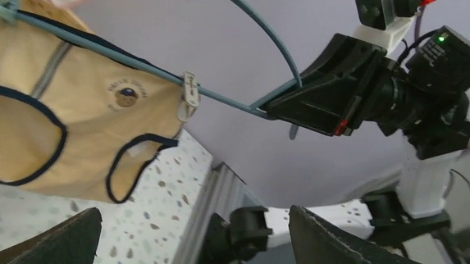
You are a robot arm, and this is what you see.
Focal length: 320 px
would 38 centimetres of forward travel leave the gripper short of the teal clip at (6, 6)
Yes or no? no
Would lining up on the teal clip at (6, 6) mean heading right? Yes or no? no
